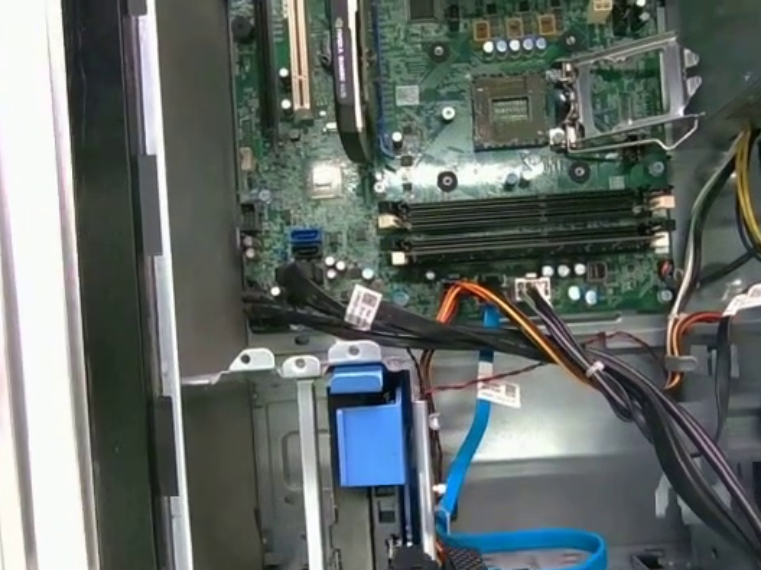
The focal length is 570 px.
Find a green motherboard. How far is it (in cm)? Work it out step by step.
Location: (467, 188)
Edge pixels: (238, 157), (666, 157)
Size in the image = 666 - 238 = 428 px
True size ≈ 24.5 cm
Depth = focal length · true size / size in the image = 570 · 24.5 / 428 = 32.6 cm
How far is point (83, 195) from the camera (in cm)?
17.5
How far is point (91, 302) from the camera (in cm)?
17.5
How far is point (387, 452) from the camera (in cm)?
18.9
